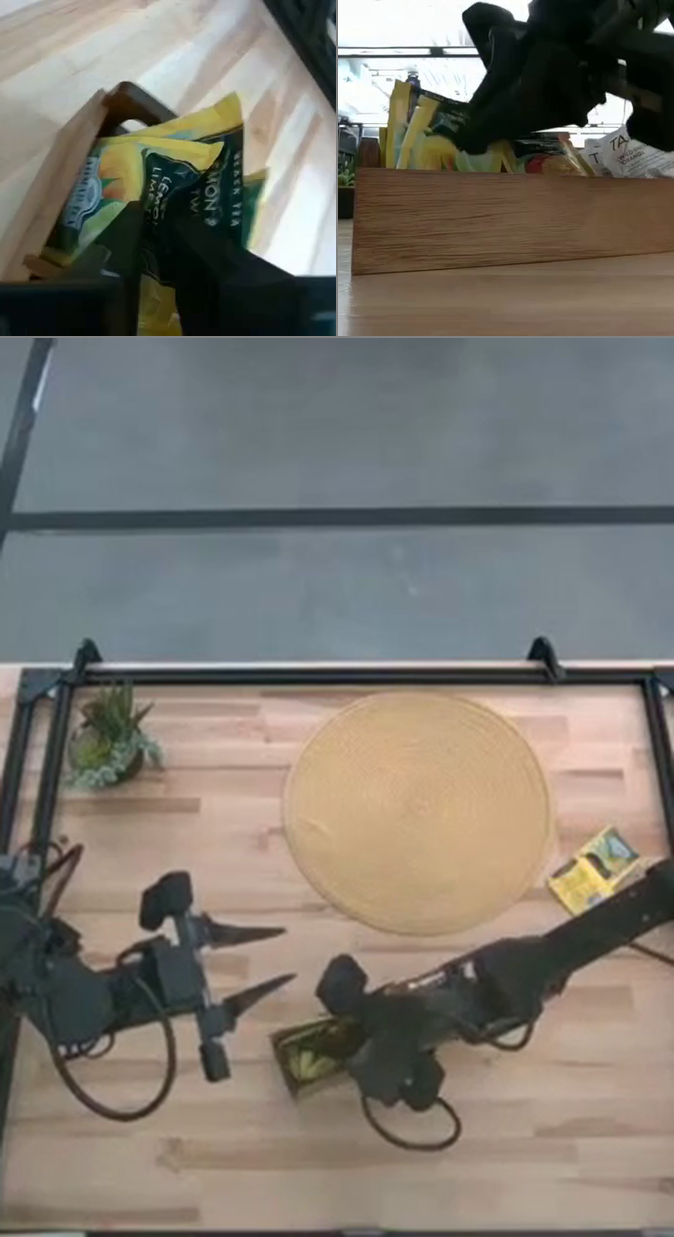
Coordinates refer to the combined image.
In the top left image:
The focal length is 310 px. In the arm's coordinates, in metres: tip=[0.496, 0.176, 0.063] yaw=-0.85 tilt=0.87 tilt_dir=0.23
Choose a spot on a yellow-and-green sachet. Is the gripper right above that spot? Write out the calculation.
Yellow-and-green sachet: at (160, 172)
Going straight down, the gripper lands at: (82, 242)
Gap right in the image ≈ -0.003 m
Gap up in the image ≈ 0.015 m
Image right, in the arm's axes = (cos(yaw), sin(yaw)) = (cos(-0.85), sin(-0.85)) = (0.660, -0.751)
Image up, in the arm's axes = (-sin(yaw), cos(yaw)) = (0.751, 0.660)
Move = gap right · image right + gap up · image up = -0.003 · (0.660, -0.751) + 0.015 · (0.751, 0.660) = (0.009, 0.012) m
Target = tip + move = (0.496, 0.176) + (0.009, 0.012) = (0.505, 0.188) m
Length of the move = √(0.009² + 0.012²) = 0.015 m
Lined up (within 0.02 m)? 0.015 < 0.02, so yes
